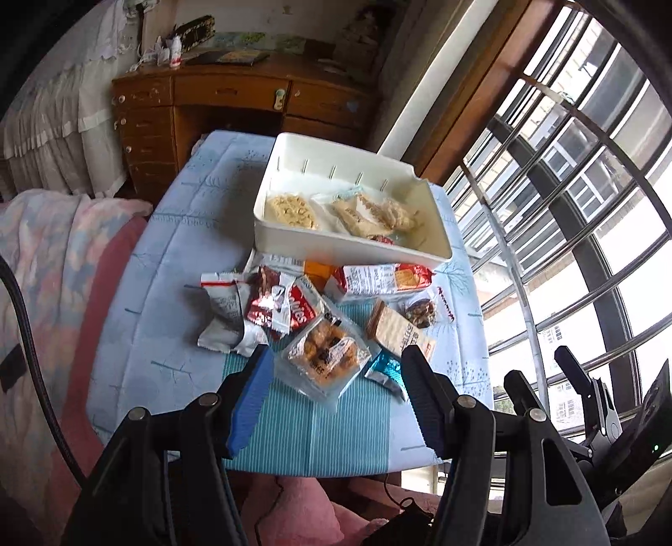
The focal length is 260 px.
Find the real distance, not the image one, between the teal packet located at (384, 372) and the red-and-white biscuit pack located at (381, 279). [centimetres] 13.1 cm
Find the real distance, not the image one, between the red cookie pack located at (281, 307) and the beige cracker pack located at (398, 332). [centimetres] 16.9 cm
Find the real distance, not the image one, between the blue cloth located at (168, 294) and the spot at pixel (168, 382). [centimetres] 12.8 cm
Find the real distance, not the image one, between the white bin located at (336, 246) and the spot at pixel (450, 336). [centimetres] 26.5 cm
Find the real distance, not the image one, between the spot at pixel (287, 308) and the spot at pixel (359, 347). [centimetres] 10.7 cm
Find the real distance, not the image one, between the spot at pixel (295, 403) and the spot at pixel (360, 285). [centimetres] 18.2 cm
